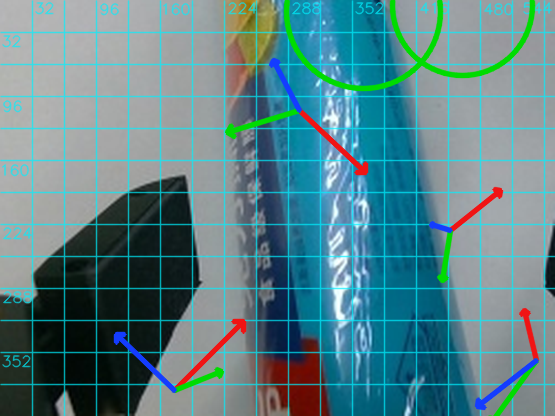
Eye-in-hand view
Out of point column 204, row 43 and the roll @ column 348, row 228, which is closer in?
The roll @ column 348, row 228.

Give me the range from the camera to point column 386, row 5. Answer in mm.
144 mm.

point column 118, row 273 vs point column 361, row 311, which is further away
Point column 361, row 311.

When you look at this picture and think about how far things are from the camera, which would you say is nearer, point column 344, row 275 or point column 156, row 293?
Point column 156, row 293.

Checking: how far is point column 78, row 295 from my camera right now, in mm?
73 mm.

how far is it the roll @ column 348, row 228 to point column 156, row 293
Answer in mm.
47 mm.

